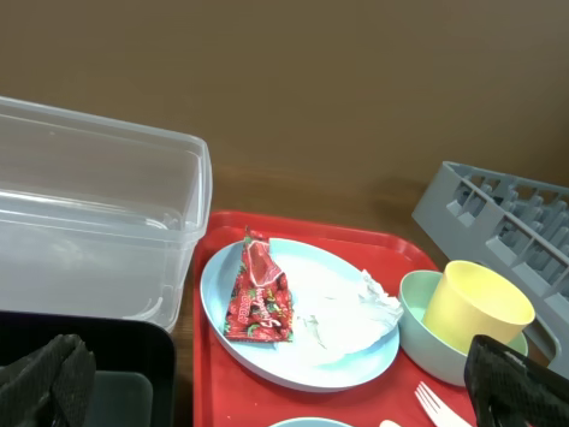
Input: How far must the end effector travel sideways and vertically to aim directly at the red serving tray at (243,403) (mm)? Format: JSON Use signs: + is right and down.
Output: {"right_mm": -25, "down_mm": 164}
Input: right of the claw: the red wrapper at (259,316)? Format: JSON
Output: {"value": false}
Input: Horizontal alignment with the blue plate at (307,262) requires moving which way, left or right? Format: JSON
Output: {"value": "right"}
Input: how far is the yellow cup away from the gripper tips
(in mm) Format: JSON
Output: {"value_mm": 262}
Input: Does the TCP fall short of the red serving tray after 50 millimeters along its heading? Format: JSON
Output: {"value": true}
